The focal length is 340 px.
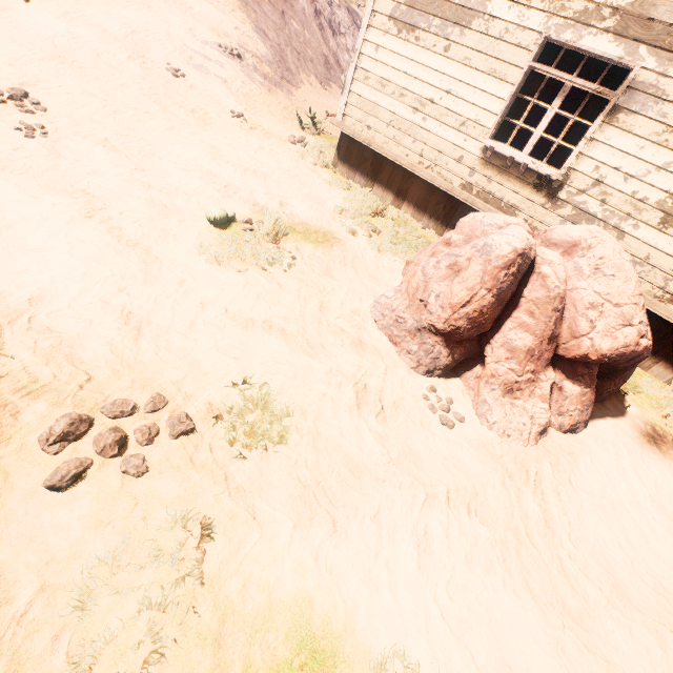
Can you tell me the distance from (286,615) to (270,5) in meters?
20.8

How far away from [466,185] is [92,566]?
7.19m

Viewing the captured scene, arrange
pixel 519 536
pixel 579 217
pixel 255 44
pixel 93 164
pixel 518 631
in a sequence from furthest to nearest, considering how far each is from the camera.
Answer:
1. pixel 255 44
2. pixel 579 217
3. pixel 93 164
4. pixel 519 536
5. pixel 518 631

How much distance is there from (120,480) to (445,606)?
2.39 m

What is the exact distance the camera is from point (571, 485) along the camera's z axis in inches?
136

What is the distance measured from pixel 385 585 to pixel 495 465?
167cm

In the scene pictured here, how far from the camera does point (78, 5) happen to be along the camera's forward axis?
8.61 metres

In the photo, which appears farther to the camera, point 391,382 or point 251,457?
point 391,382

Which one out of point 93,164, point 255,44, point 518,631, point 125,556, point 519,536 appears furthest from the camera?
point 255,44

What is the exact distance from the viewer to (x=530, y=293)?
3658 mm

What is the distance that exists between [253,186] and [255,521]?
5.72 metres

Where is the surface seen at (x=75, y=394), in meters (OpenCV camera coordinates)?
(-2.00, 0.45, 2.58)

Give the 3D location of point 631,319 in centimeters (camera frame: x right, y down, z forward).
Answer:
(328, -19, 375)

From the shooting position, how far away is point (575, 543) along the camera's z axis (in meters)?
2.98

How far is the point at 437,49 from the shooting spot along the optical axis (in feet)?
19.2

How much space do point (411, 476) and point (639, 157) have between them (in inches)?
218

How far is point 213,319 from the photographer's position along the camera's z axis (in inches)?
140

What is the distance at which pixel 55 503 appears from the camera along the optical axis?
2.08m

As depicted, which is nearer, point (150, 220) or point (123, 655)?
point (123, 655)

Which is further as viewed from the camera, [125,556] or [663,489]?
[663,489]

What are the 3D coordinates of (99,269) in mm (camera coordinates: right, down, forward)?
(-2526, -711, 3584)

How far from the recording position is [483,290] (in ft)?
11.5

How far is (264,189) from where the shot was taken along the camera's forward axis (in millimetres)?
6285
